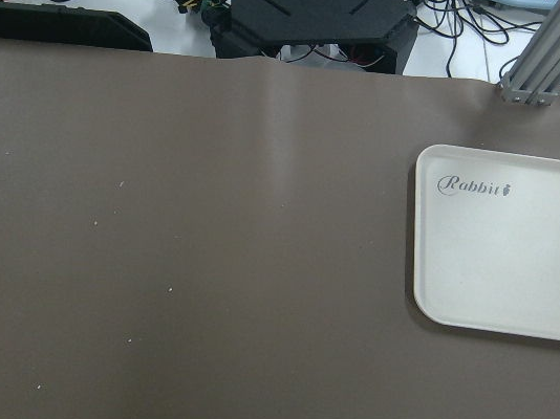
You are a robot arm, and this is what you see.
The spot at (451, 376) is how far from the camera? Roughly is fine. approximately 0.50m
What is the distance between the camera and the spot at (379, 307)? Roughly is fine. approximately 0.52m
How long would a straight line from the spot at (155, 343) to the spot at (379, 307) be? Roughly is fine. approximately 0.24m
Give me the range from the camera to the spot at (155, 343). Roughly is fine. approximately 0.50m
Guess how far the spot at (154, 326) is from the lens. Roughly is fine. approximately 0.50m
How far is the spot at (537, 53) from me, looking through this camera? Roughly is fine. approximately 0.57m
